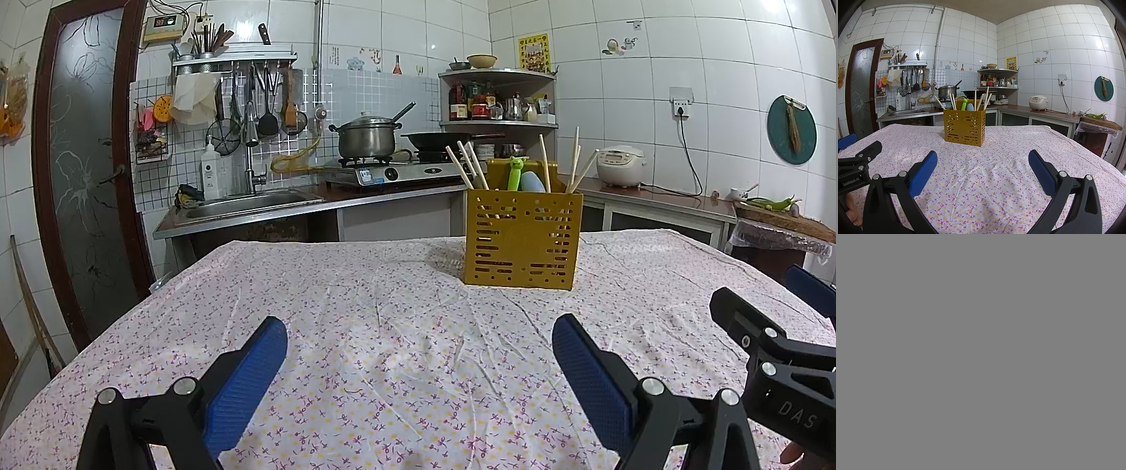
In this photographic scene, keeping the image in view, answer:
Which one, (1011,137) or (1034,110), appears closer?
(1011,137)

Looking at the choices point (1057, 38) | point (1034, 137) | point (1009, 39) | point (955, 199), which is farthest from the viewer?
point (1009, 39)

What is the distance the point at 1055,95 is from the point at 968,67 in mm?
1509

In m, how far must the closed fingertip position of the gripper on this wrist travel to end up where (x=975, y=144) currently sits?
0.28

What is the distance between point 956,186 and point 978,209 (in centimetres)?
7.4

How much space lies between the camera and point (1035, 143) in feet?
1.34

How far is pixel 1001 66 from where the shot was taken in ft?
6.96

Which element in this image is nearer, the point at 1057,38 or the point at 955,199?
the point at 955,199

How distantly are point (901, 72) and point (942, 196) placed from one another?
153.3 centimetres

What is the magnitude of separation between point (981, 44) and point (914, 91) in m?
1.54

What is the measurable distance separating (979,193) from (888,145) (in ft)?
1.26

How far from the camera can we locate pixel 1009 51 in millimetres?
1878

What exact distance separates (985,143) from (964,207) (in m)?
0.29

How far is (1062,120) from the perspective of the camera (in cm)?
87.6

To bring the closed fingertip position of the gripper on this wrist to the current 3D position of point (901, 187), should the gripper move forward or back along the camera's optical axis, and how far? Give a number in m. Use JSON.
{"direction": "back", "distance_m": 0.087}

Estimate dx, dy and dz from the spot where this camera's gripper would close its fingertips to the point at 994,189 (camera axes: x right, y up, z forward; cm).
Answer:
(2.4, -11.1, 6.5)

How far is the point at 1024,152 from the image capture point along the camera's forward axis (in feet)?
1.14

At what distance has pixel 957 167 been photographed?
0.879 feet

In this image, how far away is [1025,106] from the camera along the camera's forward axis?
71.13 inches

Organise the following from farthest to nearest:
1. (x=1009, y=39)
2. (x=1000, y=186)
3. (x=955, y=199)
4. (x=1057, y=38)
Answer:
1. (x=1009, y=39)
2. (x=1057, y=38)
3. (x=1000, y=186)
4. (x=955, y=199)

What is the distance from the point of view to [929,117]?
1076 mm

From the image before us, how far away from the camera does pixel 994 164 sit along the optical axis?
0.29 metres

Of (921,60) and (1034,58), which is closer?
(921,60)

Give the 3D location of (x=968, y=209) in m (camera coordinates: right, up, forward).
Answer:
(-0.024, -0.159, 0.144)

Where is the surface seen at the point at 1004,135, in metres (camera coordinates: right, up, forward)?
(0.101, -0.080, 0.498)

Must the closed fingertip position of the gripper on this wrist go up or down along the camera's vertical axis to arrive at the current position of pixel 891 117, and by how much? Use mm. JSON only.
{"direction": "up", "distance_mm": 40}

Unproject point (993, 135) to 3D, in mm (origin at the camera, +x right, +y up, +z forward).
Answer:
(50, -78, 501)
